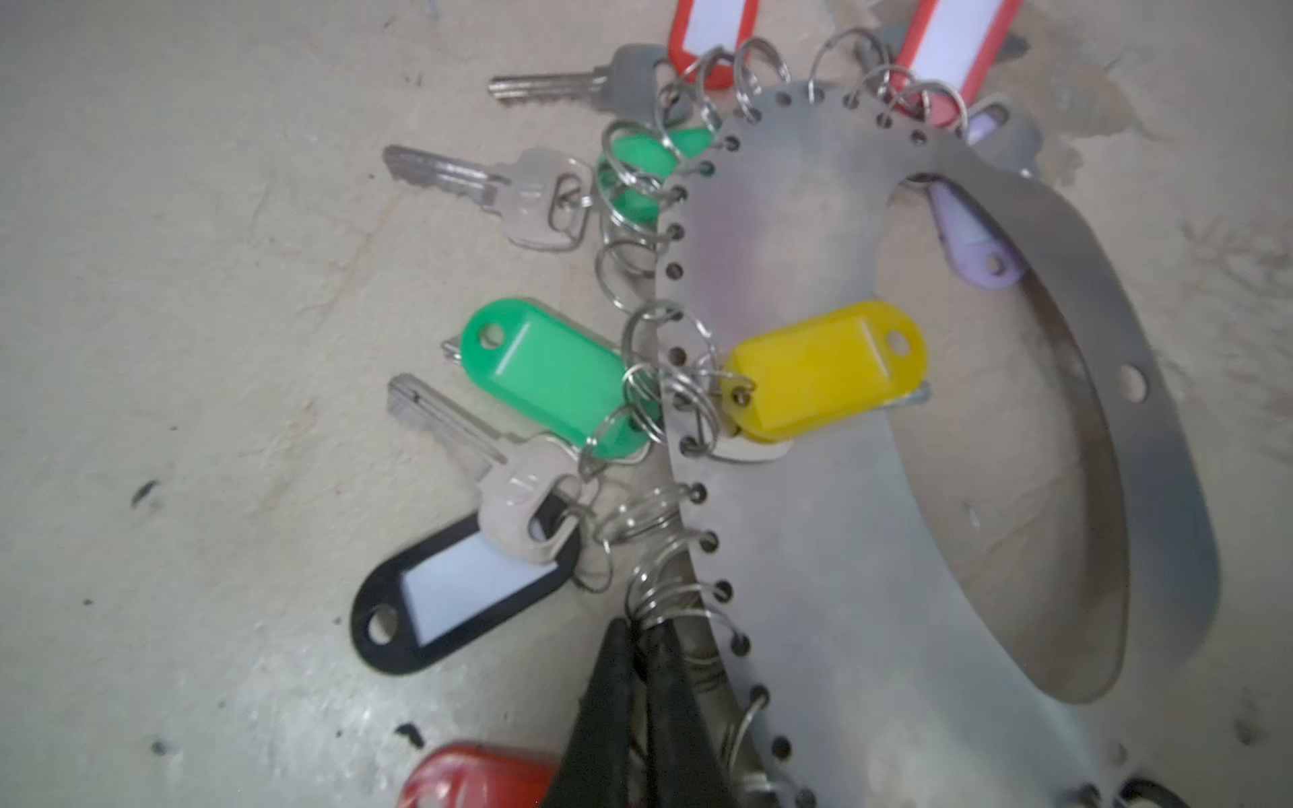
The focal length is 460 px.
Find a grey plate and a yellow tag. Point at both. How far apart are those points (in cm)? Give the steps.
Grey plate: pixel (913, 719), depth ≈ 9.0 cm
Yellow tag: pixel (828, 368), depth ≈ 9.8 cm
Gap in the image plane ≈ 6.7 cm
Depth gap = 9.8 − 9.0 = 0.8 cm
Distance = √(gap in the image plane² + depth gap²) = √(6.7² + 0.8²) = 6.7 cm
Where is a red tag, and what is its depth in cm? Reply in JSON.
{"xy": [698, 31], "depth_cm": 12.6}
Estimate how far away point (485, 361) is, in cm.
10.5
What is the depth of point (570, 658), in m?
0.099
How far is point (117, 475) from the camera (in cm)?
9.8
